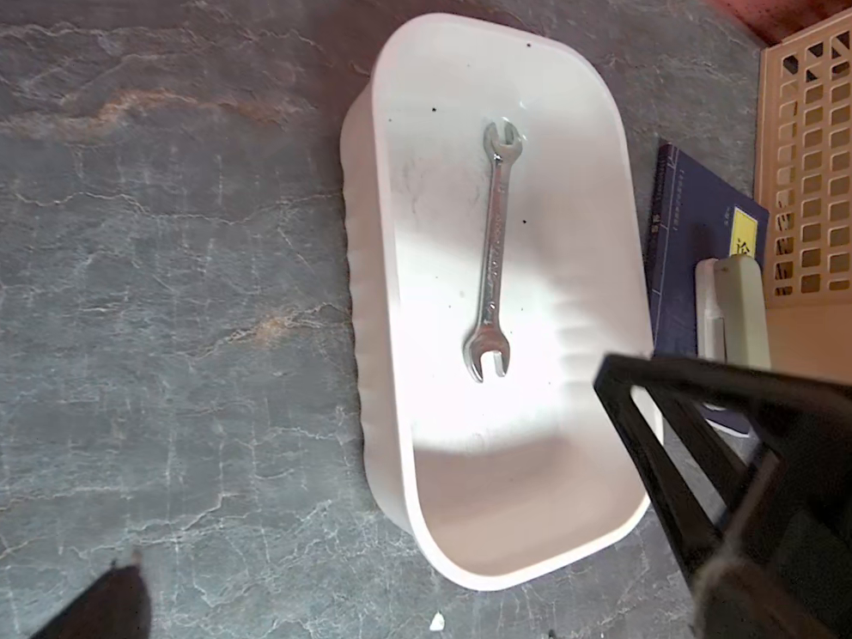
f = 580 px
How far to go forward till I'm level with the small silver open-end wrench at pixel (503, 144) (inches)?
I'd say 11.5 inches.
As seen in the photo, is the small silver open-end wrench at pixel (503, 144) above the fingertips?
Yes.
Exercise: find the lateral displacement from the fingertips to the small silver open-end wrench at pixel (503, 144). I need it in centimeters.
Roughly 4.9 centimeters right.
